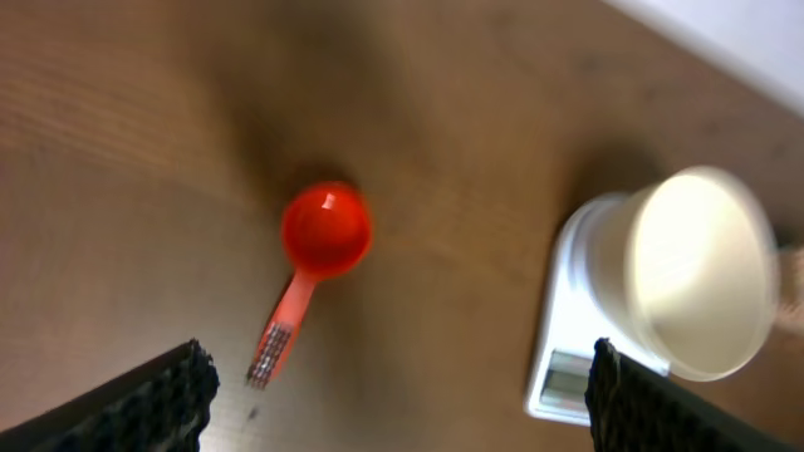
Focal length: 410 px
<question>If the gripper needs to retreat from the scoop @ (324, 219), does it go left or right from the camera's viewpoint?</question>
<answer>right</answer>
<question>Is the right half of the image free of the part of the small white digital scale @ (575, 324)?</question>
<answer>no</answer>
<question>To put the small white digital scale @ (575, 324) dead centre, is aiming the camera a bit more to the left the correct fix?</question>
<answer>no</answer>
